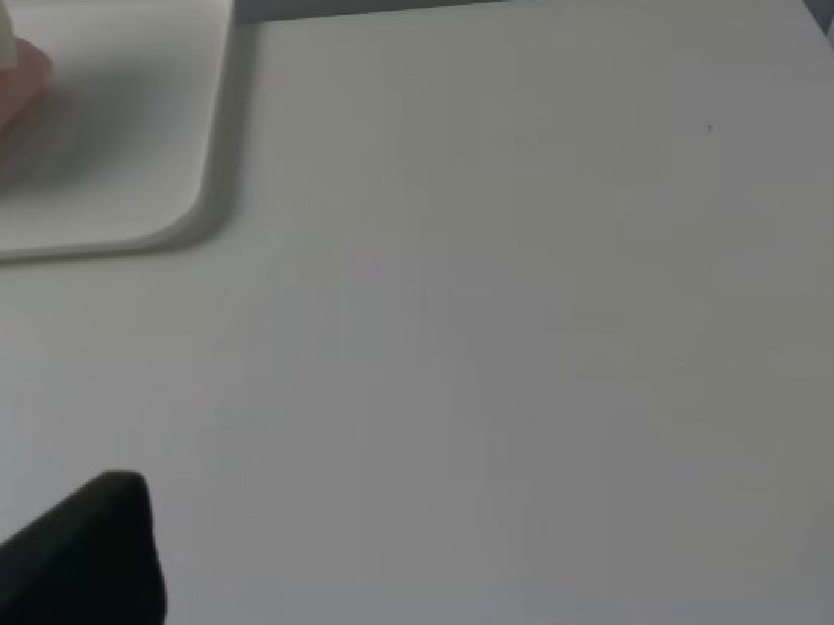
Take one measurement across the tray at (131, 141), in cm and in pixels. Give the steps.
Actual span ~ 12.5 cm
Edge pixels: (21, 119), (216, 119)
Span in the image = 216 - 21 = 195 px
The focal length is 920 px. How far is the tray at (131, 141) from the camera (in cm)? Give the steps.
Depth = focal length * actual span / span in the image = 920 * 12.5 / 195 = 59.0 cm
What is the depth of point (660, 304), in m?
0.47
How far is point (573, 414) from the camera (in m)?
0.43
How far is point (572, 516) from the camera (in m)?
0.40
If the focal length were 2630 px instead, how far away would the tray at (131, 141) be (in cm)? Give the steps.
Depth = focal length * actual span / span in the image = 2630 * 12.5 / 195 = 168.6 cm
